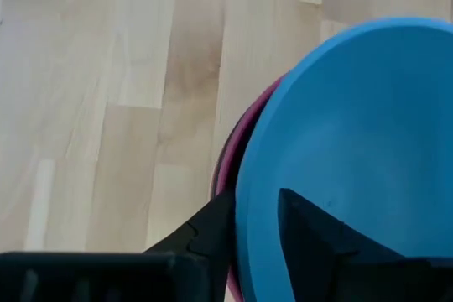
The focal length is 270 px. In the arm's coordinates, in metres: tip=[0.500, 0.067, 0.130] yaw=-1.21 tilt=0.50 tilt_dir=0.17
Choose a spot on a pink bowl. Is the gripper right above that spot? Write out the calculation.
Pink bowl: at (234, 149)
Going straight down, the gripper lands at: (229, 197)
Offset right in the image ≈ -0.009 m
Offset up in the image ≈ 0.022 m
Image right, in the arm's axes = (cos(yaw), sin(yaw)) = (cos(-1.21), sin(-1.21)) = (0.353, -0.936)
Image up, in the arm's axes = (-sin(yaw), cos(yaw)) = (0.936, 0.353)
Move = offset right × image right + offset up × image up = -0.009 × (0.353, -0.936) + 0.022 × (0.936, 0.353) = (0.017, 0.016) m
Goal = tip + move = (0.500, 0.067) + (0.017, 0.016) = (0.517, 0.083) m
Length of the move = √(0.017² + 0.016²) = 0.023 m
Lined up (within 0.02 m)? 0.023 ≥ 0.02, so no
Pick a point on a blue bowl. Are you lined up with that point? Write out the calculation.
Blue bowl: at (374, 138)
Going straight down, the gripper lands at: (229, 197)
Offset right in the image ≈ 0.075 m
Offset up in the image ≈ 0.034 m
Image right, in the arm's axes = (cos(yaw), sin(yaw)) = (cos(-1.21), sin(-1.21)) = (0.353, -0.936)
Image up, in the arm's axes = (-sin(yaw), cos(yaw)) = (0.936, 0.353)
Move = offset right × image right + offset up × image up = 0.075 × (0.353, -0.936) + 0.034 × (0.936, 0.353) = (0.058, -0.058) m
Goal = tip + move = (0.500, 0.067) + (0.058, -0.058) = (0.558, 0.009) m
Length of the move = √(0.058² + (-0.058)²) = 0.082 m
Lined up (within 0.02 m)? 0.082 ≥ 0.02, so no
